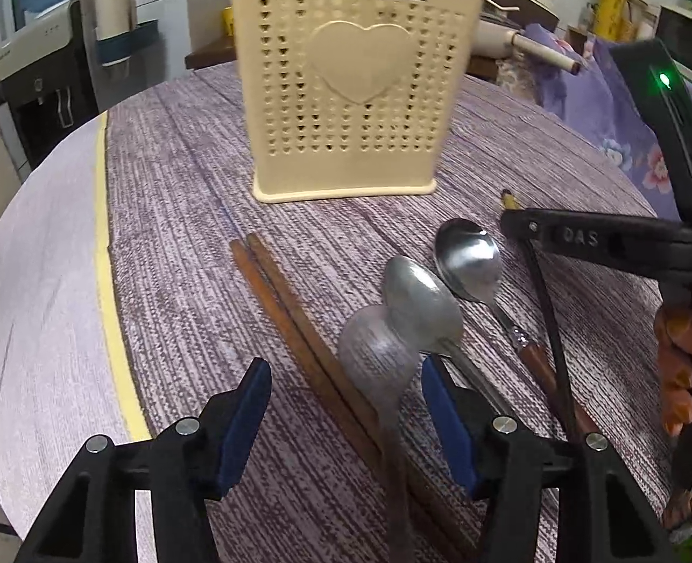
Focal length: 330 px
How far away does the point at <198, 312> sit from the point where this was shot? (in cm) 15.6 cm
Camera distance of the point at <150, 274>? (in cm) 17.0 cm
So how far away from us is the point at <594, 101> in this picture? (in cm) 62.9 cm
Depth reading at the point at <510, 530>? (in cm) 4.0 cm
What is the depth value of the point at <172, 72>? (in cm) 68.7 cm
